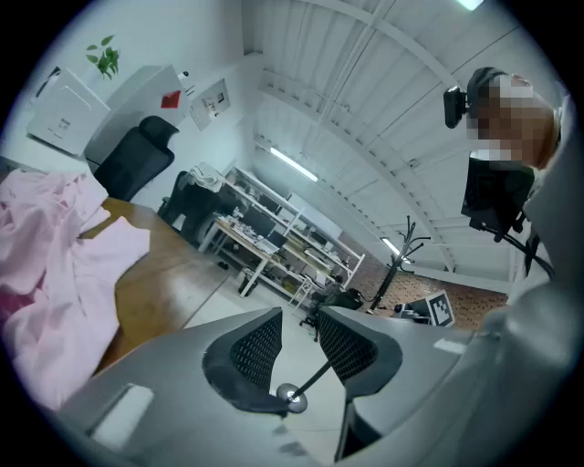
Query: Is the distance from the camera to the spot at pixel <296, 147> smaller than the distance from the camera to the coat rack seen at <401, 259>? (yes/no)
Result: No.
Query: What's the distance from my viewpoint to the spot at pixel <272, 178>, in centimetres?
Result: Maybe 407.9 cm.
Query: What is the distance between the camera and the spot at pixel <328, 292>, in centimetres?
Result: I'd estimate 226.0 cm.
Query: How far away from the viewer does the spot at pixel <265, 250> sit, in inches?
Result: The camera is 89.6 in from the spot at pixel <265, 250>.
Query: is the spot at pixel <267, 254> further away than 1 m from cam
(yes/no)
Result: Yes.
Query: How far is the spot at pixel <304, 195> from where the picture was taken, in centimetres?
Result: Maybe 383.9 cm.
